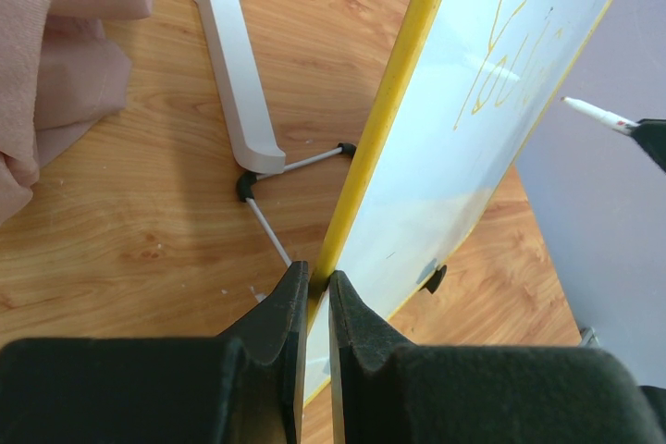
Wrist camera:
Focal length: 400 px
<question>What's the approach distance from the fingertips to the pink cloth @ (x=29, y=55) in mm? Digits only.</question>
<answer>26</answer>
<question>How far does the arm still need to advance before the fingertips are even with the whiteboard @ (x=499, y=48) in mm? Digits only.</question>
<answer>73</answer>
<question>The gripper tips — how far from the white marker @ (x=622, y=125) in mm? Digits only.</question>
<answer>261</answer>
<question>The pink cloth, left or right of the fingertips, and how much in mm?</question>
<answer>left 83</answer>
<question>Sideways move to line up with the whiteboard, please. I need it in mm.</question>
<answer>right 70</answer>
